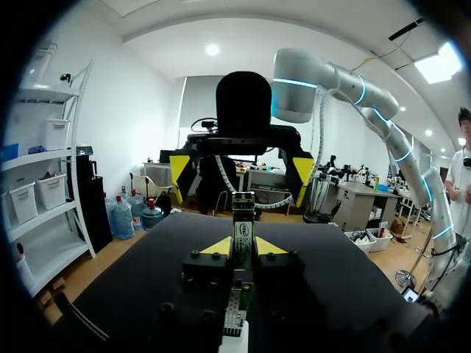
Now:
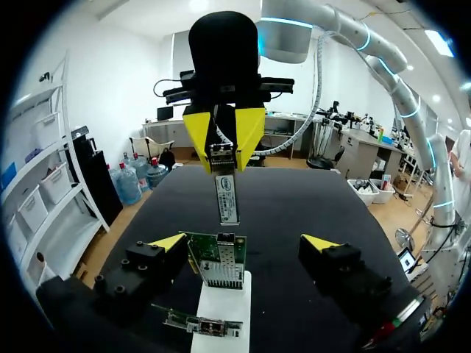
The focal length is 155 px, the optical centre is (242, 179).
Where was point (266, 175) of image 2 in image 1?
[264, 229]
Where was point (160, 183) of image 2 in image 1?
[158, 224]
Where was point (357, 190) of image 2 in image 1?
[354, 241]
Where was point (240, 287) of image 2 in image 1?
[238, 335]
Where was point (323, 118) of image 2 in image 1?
[320, 173]
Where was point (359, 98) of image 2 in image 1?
[355, 150]
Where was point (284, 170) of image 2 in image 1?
[282, 225]
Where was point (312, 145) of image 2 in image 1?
[308, 201]
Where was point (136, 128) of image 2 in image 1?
[137, 165]
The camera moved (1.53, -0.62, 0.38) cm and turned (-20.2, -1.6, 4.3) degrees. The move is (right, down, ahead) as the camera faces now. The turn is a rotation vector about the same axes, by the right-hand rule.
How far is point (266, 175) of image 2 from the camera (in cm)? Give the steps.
Same point in image 1: (264, 229)
Lens distortion: small
With the camera's turn undone = (264, 229) rotated by (20.2, 1.6, -4.3) degrees = (269, 171)
Parallax in y = 171 - 175 = -4 px, too small to triangulate
Depth ≈ 53.9 cm
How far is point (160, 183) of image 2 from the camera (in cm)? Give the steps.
Same point in image 1: (158, 224)
Lens distortion: too large to triangulate
Depth ≈ 48.7 cm
